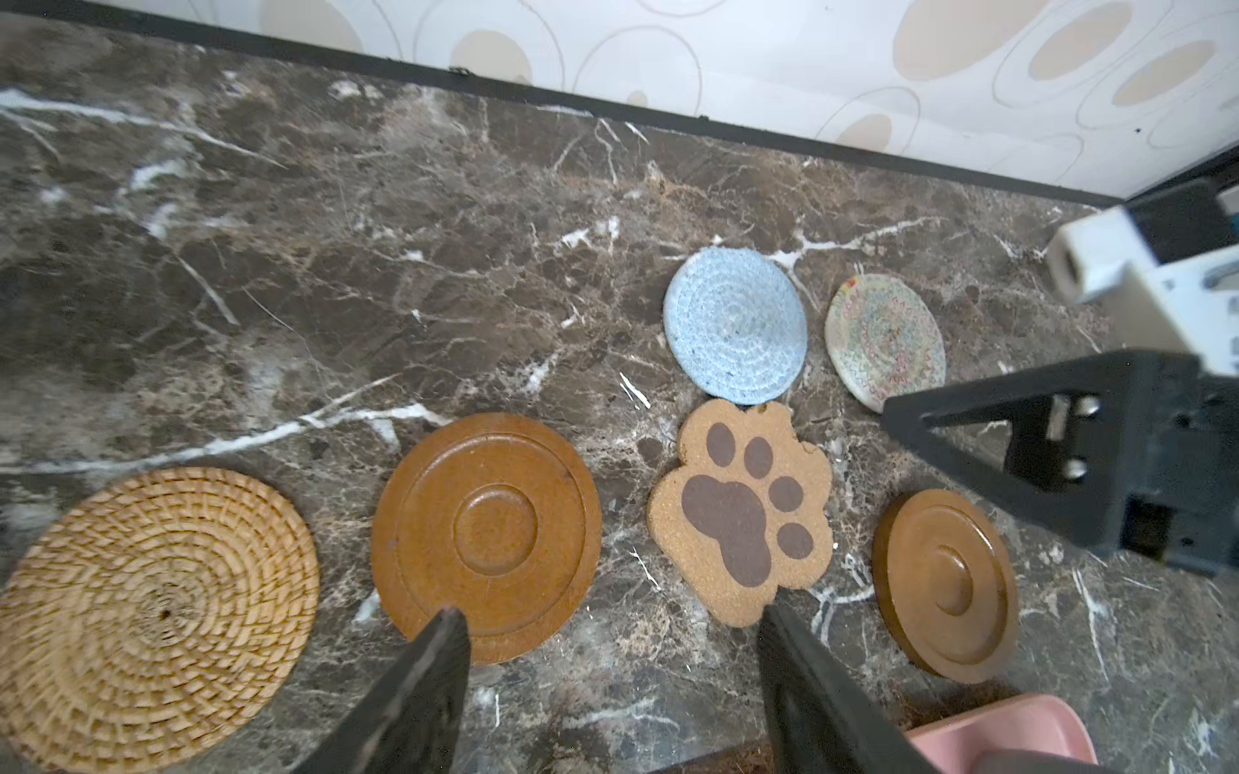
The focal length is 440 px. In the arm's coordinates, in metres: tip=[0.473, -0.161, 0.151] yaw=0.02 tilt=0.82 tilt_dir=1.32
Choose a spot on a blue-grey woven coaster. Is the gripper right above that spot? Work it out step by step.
Blue-grey woven coaster: at (734, 324)
Spot straight below the gripper: (535, 585)
Gap right in the image ≈ 0.125 m
Gap up in the image ≈ 0.147 m
Image right, in the arm's axes = (cos(yaw), sin(yaw)) = (cos(0.02), sin(0.02)) = (1.000, 0.020)
Image up, in the arm's axes = (-sin(yaw), cos(yaw)) = (-0.020, 1.000)
Move = gap right · image right + gap up · image up = 0.125 · (1.000, 0.020) + 0.147 · (-0.020, 1.000) = (0.122, 0.149) m
Target = tip + move = (0.473, -0.161) + (0.122, 0.149) = (0.595, -0.012) m
Length of the move = √(0.122² + 0.149²) = 0.193 m
Lined up (within 0.02 m)? 0.193 ≥ 0.02, so no
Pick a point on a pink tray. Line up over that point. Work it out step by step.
Pink tray: at (1007, 729)
Spot straight below the gripper: (535, 585)
Gap right in the image ≈ 0.297 m
Gap up in the image ≈ -0.088 m
Image right, in the arm's axes = (cos(yaw), sin(yaw)) = (cos(0.02), sin(0.02)) = (1.000, 0.020)
Image up, in the arm's axes = (-sin(yaw), cos(yaw)) = (-0.020, 1.000)
Move = gap right · image right + gap up · image up = 0.297 · (1.000, 0.020) + (-0.088) · (-0.020, 1.000) = (0.299, -0.082) m
Target = tip + move = (0.473, -0.161) + (0.299, -0.082) = (0.772, -0.243) m
Length of the move = √(0.299² + (-0.082)²) = 0.310 m
Lined up to begin with (within 0.02 m)? 0.310 ≥ 0.02, so no
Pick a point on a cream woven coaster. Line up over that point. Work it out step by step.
Cream woven coaster: at (885, 349)
Spot straight below the gripper: (535, 585)
Gap right in the image ≈ 0.252 m
Gap up in the image ≈ 0.144 m
Image right, in the arm's axes = (cos(yaw), sin(yaw)) = (cos(0.02), sin(0.02)) = (1.000, 0.020)
Image up, in the arm's axes = (-sin(yaw), cos(yaw)) = (-0.020, 1.000)
Move = gap right · image right + gap up · image up = 0.252 · (1.000, 0.020) + 0.144 · (-0.020, 1.000) = (0.249, 0.149) m
Target = tip + move = (0.473, -0.161) + (0.249, 0.149) = (0.722, -0.012) m
Length of the move = √(0.249² + 0.149²) = 0.290 m
Lined up to begin with (within 0.02 m)? 0.290 ≥ 0.02, so no
